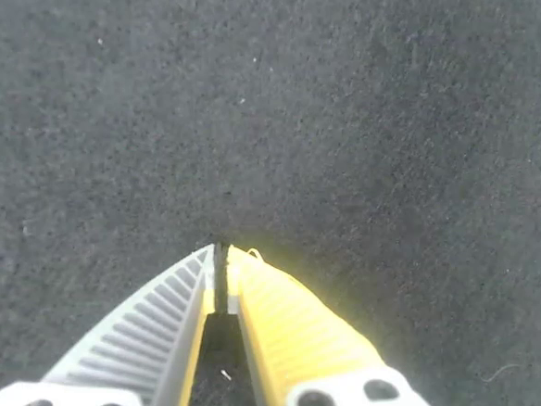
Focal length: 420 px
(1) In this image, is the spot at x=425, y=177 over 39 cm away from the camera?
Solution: no
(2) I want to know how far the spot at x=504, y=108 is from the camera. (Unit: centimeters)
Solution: I'd say 16.8 cm.
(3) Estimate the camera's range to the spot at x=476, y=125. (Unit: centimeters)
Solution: Close to 16.6 cm.
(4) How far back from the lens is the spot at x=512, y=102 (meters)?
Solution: Maybe 0.169 m.
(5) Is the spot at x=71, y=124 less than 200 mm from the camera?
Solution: yes
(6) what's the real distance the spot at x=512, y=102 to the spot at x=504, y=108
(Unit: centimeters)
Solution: Around 0.5 cm.
